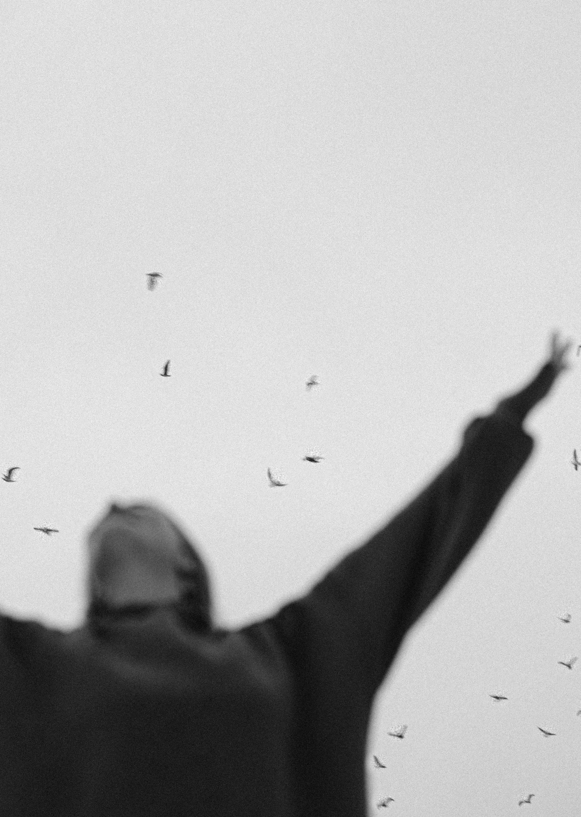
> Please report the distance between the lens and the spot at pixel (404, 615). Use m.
I'd say 2.64 metres.
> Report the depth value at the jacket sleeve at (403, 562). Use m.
It's 2.61 metres away.
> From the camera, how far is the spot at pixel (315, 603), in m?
Around 2.64 metres.
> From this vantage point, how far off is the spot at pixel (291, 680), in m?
About 2.62 metres from the camera.
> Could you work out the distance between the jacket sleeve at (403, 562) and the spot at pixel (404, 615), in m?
I get 0.09 metres.
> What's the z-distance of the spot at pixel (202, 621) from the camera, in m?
2.66 metres from the camera.
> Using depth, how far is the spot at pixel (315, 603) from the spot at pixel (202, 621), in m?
Roughly 0.18 metres in a straight line.
